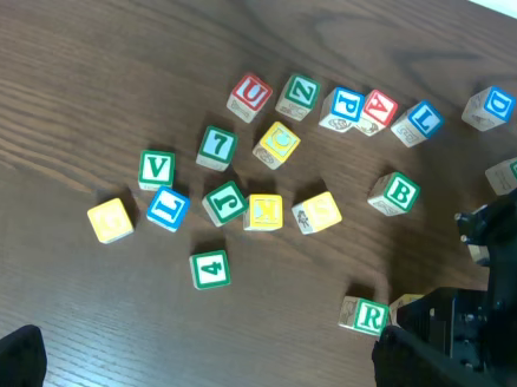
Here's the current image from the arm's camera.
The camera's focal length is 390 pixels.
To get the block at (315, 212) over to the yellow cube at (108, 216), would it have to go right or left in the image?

Left

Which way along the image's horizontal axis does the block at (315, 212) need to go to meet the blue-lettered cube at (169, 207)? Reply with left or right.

Left

